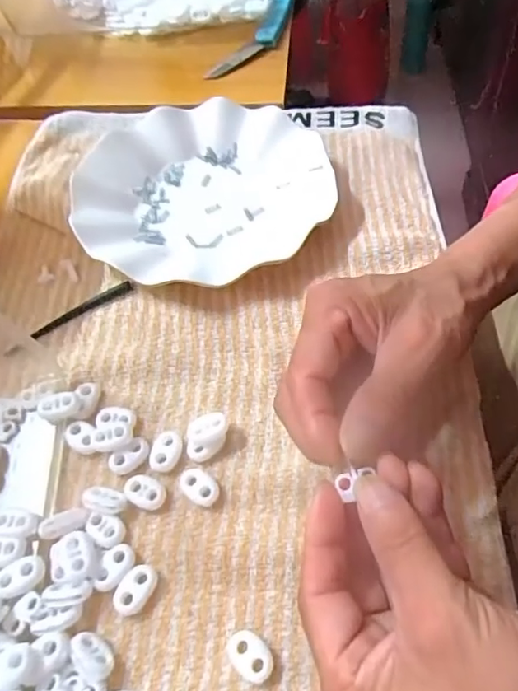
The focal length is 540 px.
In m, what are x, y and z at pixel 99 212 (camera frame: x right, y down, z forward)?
(-0.110, -0.096, 0.395)

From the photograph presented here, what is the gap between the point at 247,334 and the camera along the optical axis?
344 mm

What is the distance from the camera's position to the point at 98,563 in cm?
27.9

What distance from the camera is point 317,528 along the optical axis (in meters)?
0.22

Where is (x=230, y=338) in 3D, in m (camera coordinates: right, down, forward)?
(-0.016, -0.006, 0.342)

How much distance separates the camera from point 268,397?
32.1 cm

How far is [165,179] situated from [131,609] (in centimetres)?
29.6

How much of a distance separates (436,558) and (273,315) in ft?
0.62

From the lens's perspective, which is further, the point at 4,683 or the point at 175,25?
the point at 175,25

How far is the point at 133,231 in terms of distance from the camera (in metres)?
0.39

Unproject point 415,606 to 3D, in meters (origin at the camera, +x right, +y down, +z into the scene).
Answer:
(0.055, 0.089, 0.187)

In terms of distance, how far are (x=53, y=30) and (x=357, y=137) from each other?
352 mm

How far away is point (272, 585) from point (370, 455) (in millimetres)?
86

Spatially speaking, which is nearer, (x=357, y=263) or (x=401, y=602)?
(x=401, y=602)

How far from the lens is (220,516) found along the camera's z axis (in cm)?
29.0

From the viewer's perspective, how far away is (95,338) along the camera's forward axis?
0.36m

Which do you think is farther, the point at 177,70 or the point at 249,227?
the point at 177,70

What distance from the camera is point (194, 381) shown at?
1.091 feet

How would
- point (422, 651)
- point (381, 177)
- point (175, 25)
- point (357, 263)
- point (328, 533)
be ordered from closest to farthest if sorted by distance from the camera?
point (422, 651), point (328, 533), point (357, 263), point (381, 177), point (175, 25)

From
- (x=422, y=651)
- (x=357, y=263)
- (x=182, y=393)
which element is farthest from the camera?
(x=357, y=263)

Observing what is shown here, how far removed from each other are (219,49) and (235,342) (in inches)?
13.92

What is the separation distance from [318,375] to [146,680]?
0.16m

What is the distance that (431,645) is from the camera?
0.18 meters
